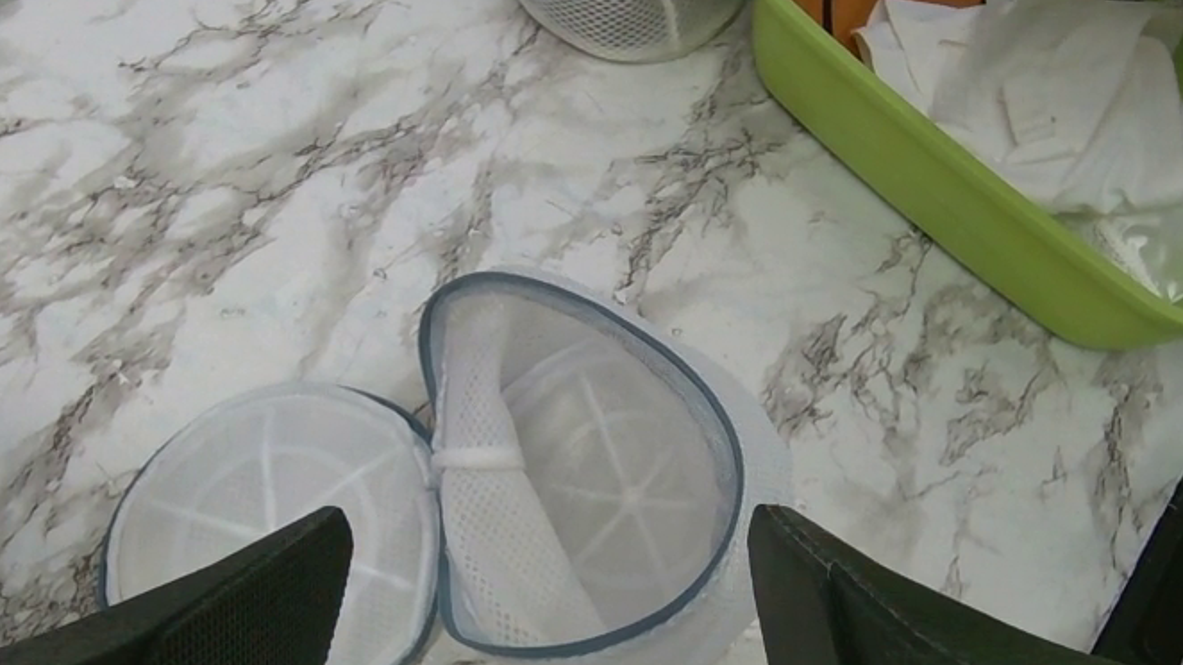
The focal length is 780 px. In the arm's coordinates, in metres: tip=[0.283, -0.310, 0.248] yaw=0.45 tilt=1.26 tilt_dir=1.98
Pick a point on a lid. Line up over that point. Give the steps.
Lid: at (292, 451)
Where the gripper would land: (514, 631)
Error right in the picture ≈ -0.105 m
Error up in the picture ≈ 0.090 m
Picture right, in the arm's axes = (cos(yaw), sin(yaw)) = (cos(0.45), sin(0.45)) = (0.900, 0.435)
Picture up, in the arm's axes = (-sin(yaw), cos(yaw)) = (-0.435, 0.900)
Move = error right × picture right + error up × picture up = -0.105 × (0.900, 0.435) + 0.090 × (-0.435, 0.900) = (-0.134, 0.035) m
New position = tip + move = (0.283, -0.310) + (-0.134, 0.035) = (0.149, -0.275) m
Length of the move = √((-0.134)² + 0.035²) = 0.138 m
Lined up already (within 0.02 m)? 0.138 ≥ 0.02, so no
